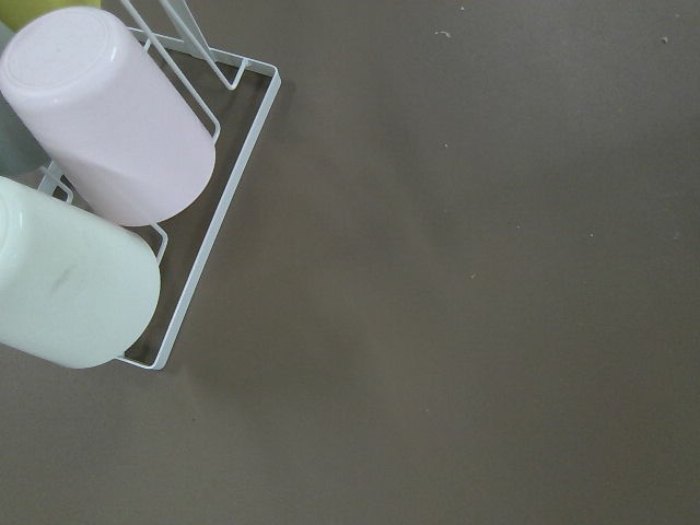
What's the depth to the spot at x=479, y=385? 32.3 cm
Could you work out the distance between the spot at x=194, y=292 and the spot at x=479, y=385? 19.9 cm
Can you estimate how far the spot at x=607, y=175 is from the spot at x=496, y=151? 7.7 cm
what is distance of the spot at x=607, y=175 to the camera 35.1 cm
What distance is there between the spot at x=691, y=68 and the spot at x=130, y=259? 39.9 cm
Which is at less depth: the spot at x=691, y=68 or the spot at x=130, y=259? the spot at x=130, y=259
